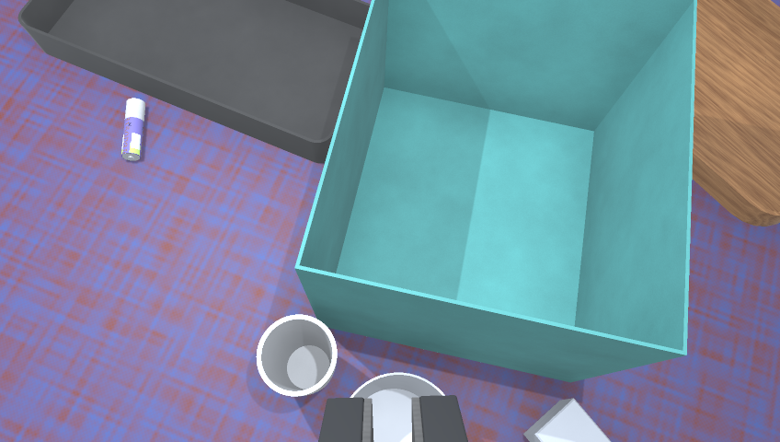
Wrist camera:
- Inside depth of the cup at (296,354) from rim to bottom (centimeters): 7 cm
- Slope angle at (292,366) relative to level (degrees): 1 deg
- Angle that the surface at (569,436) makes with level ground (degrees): 0 deg
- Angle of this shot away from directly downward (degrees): 20 deg
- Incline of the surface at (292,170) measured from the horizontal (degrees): 0 deg
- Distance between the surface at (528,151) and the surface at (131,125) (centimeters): 32 cm
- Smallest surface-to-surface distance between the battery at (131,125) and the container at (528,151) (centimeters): 17 cm
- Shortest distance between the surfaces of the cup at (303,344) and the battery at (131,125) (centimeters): 19 cm
